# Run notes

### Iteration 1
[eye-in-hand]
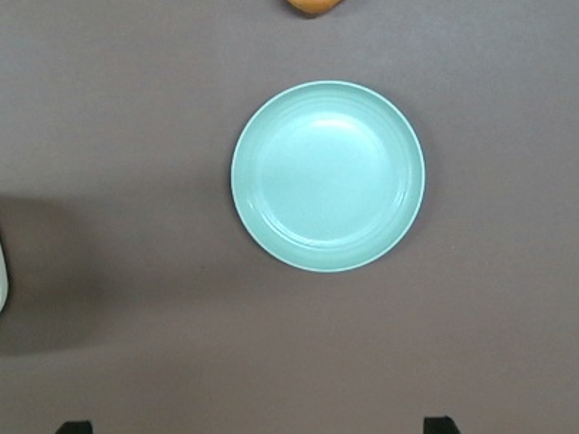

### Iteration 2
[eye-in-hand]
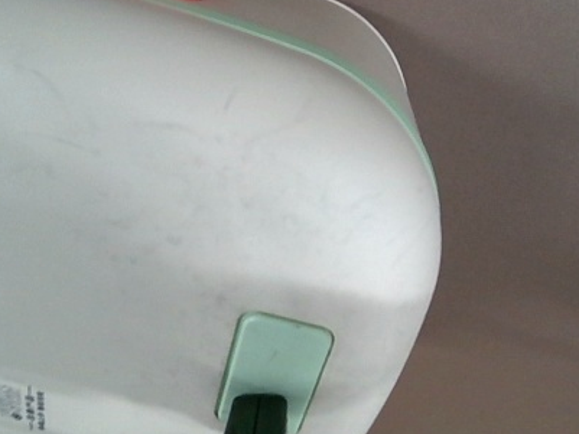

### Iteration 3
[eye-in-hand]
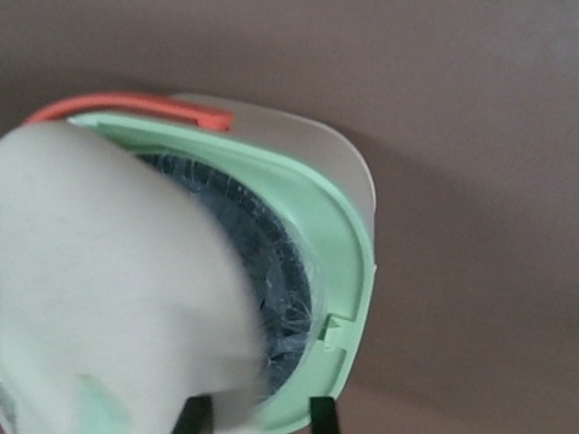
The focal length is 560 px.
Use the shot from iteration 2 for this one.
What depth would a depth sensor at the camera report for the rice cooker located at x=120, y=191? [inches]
5.1
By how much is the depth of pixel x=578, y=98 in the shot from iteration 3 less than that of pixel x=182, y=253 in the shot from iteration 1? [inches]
10.2
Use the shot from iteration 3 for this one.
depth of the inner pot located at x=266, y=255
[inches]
9.5
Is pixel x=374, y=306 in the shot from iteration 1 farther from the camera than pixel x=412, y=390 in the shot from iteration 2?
yes
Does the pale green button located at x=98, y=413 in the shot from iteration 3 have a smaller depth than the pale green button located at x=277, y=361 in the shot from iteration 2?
no
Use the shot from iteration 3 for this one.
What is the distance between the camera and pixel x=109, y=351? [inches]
6.9
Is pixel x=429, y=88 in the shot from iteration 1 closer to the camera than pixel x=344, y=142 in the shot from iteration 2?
no
